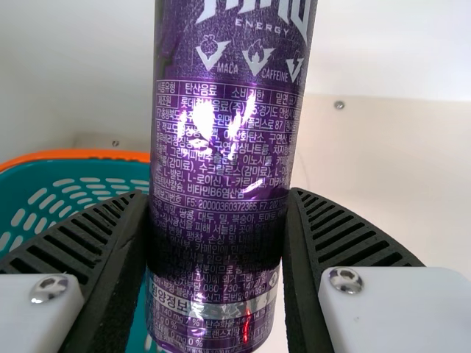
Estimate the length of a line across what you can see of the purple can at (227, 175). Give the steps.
True size ~ 5.1 cm
Opposite edges: (150, 173), (290, 178)
Size in pixels = sqrt((290 - 150)**2 + (178 - 173)**2) = 140 px
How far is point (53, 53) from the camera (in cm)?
40.1
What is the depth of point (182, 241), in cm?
9.7
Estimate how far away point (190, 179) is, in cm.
9.3
